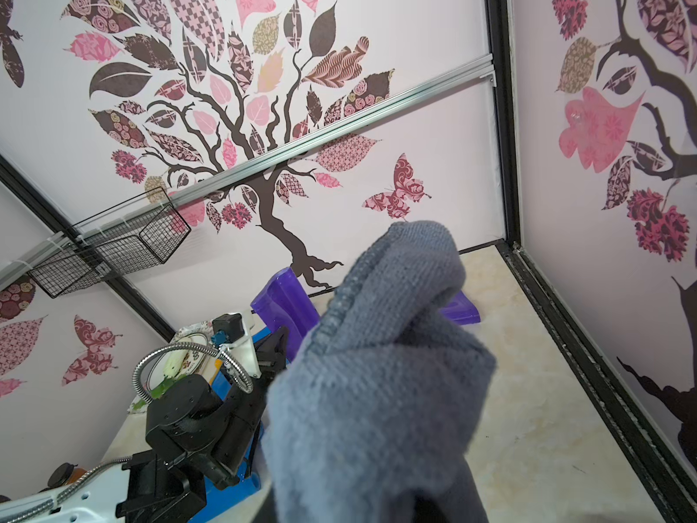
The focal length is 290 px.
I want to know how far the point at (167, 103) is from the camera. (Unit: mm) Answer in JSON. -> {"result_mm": 690}
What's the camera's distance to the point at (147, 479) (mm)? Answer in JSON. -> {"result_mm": 333}
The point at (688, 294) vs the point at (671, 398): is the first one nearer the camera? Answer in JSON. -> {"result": true}
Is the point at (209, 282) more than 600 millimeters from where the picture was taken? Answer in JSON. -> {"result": true}
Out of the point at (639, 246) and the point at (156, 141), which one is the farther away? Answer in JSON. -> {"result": "point at (156, 141)"}
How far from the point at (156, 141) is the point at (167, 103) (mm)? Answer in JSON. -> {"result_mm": 102}
